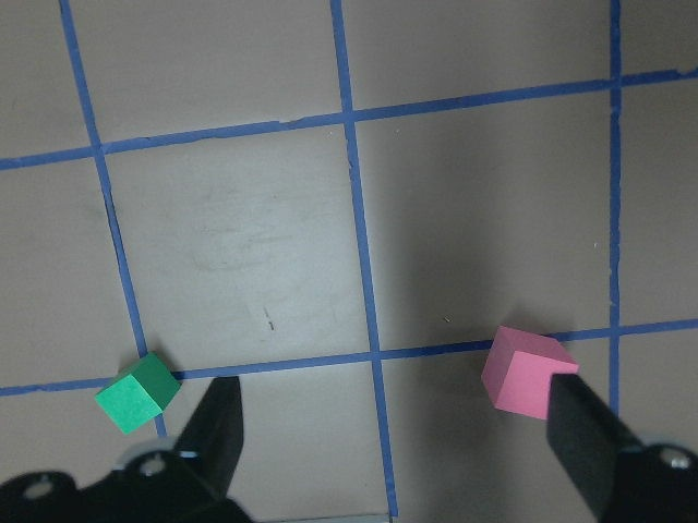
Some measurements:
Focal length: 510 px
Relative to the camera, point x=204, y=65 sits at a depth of 456 mm.
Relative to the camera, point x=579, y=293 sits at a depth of 497 mm.
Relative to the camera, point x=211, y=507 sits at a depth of 79 mm.
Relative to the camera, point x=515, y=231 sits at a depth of 484 mm.
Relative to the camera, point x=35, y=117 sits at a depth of 471 mm.
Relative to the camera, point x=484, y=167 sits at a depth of 471 mm.
